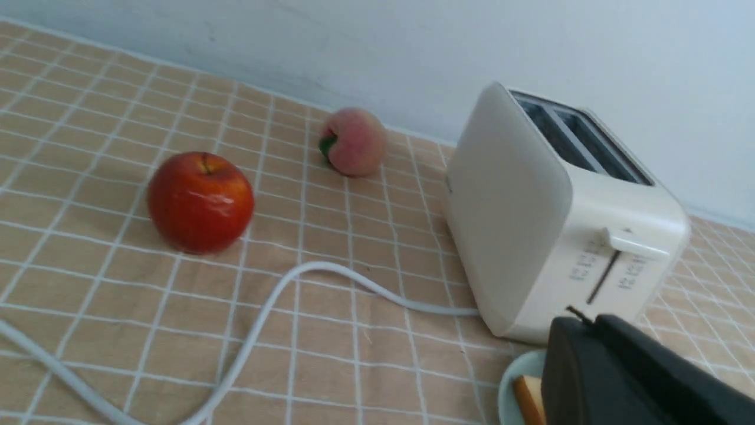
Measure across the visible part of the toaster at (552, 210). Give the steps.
Physical size ≈ 17.8 cm
Edges: (471, 289), (622, 143)
Apparent size = sqrt((622 - 471)^2 + (289 - 143)^2) = 210 px
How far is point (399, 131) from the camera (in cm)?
74.4
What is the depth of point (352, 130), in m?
0.567
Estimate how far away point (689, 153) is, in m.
0.863
